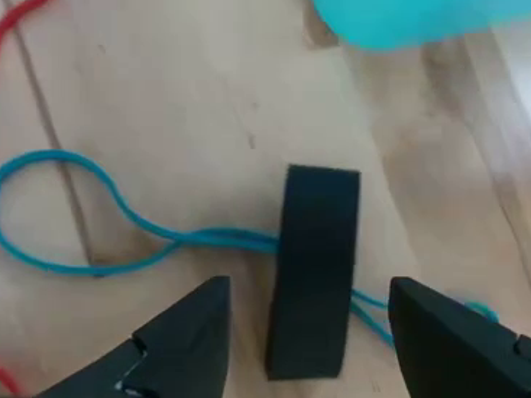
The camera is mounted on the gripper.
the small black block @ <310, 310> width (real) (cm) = 2.0
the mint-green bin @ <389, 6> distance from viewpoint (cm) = 11.4
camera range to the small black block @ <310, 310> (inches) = 4.8
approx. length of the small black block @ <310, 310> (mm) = 55
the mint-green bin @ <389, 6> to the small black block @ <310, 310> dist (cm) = 7.8
